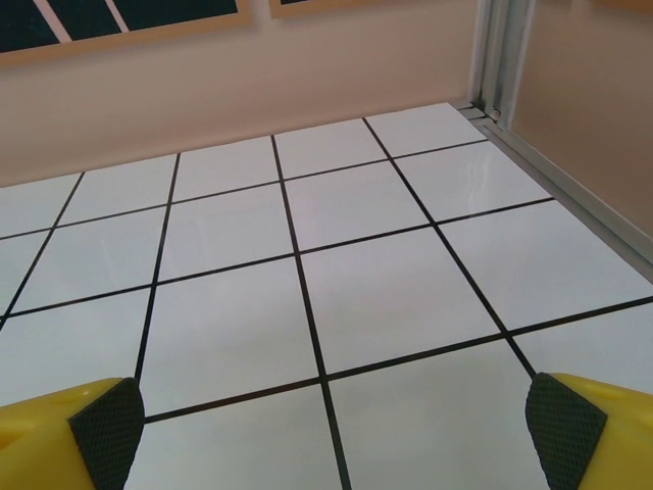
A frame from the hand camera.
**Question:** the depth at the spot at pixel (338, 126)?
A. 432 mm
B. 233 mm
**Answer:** A

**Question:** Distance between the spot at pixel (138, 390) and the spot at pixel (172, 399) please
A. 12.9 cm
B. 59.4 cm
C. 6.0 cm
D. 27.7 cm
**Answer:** A

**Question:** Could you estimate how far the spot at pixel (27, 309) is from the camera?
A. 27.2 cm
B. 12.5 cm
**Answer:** A

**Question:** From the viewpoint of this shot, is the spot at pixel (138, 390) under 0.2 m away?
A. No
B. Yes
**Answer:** B

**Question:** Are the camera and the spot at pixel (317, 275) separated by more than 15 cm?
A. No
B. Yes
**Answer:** B

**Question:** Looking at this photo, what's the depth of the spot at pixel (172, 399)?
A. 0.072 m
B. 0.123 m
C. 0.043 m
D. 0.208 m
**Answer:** D

